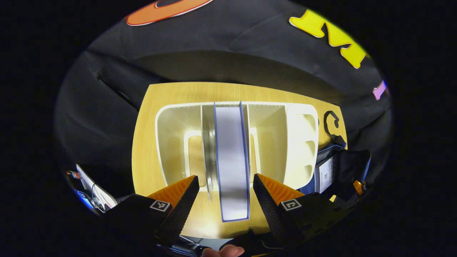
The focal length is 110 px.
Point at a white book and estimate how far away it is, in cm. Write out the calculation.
Position in the image: (229, 121)
Edge pixels: (216, 163), (247, 161)
Span in pixels = √((247 − 216)² + (163 − 161)²) = 31 px
True span ≈ 3.2 cm
Distance from the camera = focal length × true span / span in pixels = 110 × 3.2 / 31 = 11.4 cm
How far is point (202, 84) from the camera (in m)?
0.386
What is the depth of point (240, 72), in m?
0.332
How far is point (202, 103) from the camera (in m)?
0.173
